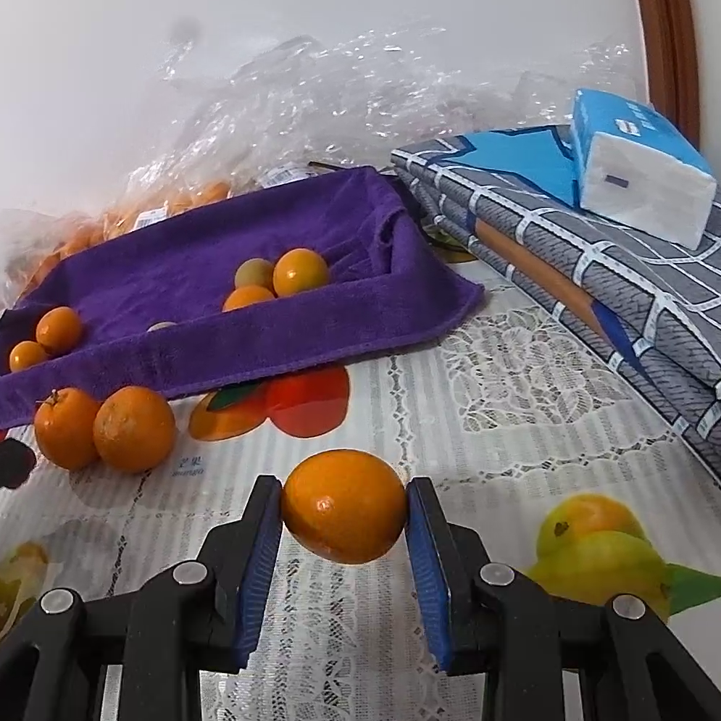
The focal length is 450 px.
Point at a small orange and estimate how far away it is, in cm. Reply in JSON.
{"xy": [344, 503], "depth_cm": 10.4}
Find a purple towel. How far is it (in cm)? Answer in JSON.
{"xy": [389, 293], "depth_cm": 20.3}
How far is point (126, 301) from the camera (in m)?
0.338
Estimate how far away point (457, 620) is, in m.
0.069
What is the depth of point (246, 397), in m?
0.220
